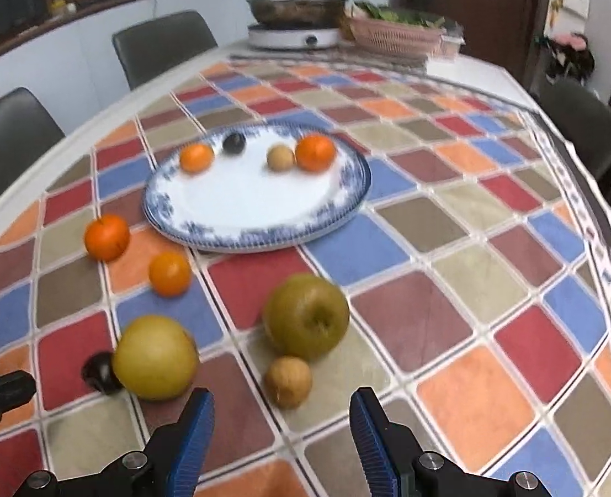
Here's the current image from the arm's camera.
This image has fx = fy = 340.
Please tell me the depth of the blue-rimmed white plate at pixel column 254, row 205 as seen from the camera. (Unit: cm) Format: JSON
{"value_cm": 29.7}
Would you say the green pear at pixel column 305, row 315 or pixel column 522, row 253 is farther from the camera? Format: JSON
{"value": "pixel column 522, row 253"}
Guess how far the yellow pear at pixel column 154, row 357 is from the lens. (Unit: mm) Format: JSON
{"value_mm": 154}
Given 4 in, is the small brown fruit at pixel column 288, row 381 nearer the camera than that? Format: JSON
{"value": false}
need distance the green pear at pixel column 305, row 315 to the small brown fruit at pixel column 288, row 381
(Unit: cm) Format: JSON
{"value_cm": 3.5}
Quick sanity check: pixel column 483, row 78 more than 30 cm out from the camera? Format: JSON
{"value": true}
